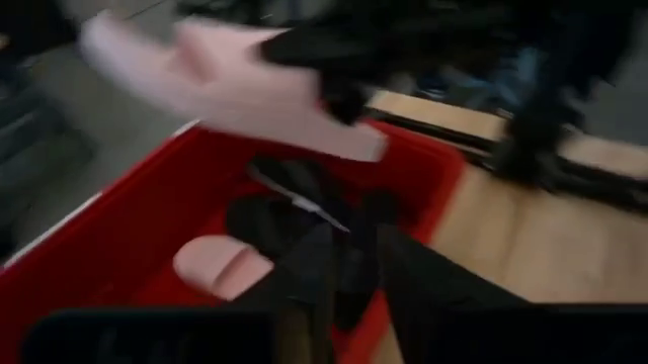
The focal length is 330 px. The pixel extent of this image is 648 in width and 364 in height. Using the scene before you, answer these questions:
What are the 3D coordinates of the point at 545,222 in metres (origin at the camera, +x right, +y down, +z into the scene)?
(0.407, 0.070, 0.603)

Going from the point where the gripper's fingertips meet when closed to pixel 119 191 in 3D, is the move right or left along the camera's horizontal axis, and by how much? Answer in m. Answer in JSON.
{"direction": "left", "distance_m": 0.323}

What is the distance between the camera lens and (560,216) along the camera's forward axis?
1.987 ft

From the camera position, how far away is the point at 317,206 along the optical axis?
0.601 m

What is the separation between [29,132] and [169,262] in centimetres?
224.2

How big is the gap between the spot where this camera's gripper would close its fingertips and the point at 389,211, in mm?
474

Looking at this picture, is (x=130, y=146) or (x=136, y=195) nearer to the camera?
(x=136, y=195)

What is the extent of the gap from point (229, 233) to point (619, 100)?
259.2cm

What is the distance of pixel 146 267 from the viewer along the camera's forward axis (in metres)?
0.589

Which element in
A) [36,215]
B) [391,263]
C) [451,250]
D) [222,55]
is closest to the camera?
[391,263]

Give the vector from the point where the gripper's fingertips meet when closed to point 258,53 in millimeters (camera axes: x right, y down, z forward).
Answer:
(-55, -107, 108)

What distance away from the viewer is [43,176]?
7.359 ft

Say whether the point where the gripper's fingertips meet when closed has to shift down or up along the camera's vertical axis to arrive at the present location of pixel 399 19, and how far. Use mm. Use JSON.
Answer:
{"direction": "up", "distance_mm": 128}

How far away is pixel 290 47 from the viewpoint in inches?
8.49

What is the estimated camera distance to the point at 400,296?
0.270ft

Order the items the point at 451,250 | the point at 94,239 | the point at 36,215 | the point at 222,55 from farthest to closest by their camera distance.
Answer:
the point at 36,215
the point at 451,250
the point at 94,239
the point at 222,55

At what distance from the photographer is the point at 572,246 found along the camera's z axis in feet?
1.855

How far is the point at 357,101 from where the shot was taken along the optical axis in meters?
0.264

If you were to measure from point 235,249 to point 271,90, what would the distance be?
0.402 metres

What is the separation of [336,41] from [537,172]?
602mm

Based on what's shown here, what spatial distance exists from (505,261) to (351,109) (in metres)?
0.459

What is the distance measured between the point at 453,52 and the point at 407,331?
9.04 inches

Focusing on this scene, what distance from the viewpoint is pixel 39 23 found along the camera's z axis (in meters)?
3.411

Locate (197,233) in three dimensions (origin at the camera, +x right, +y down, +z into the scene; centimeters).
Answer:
(-25.6, 9.6, 65.2)

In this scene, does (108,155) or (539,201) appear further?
(108,155)

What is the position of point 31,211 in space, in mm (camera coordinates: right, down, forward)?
(-1911, 174, 2105)

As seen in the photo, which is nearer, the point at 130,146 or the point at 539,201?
the point at 539,201
